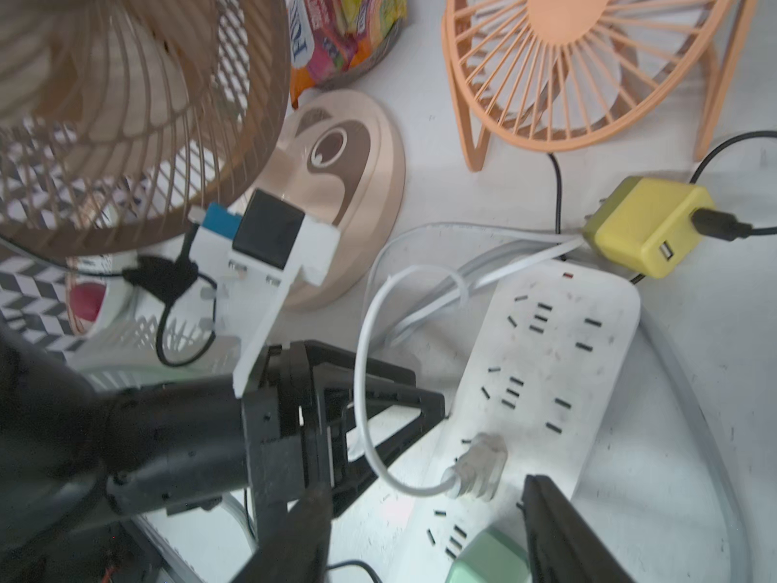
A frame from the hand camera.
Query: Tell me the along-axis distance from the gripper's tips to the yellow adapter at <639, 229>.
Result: 98 millimetres
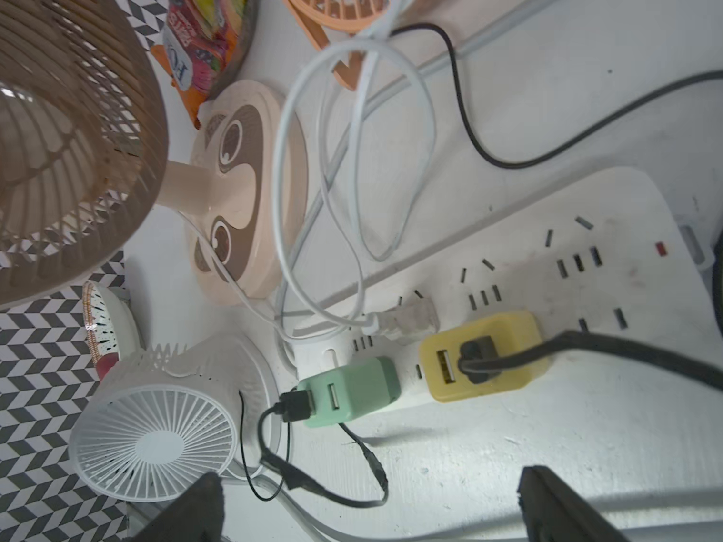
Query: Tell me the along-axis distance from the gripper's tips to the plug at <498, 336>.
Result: 52 millimetres
